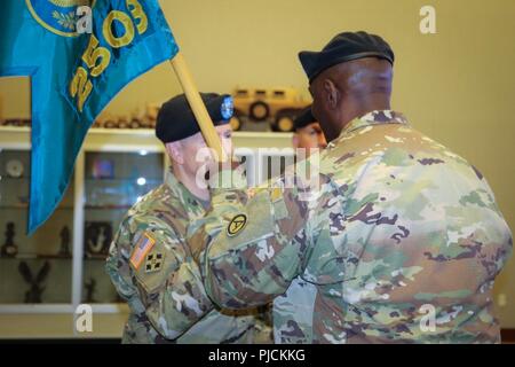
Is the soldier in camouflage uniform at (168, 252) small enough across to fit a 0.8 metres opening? Yep.
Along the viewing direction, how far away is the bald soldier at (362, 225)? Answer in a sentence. I'd say 2.40 metres.
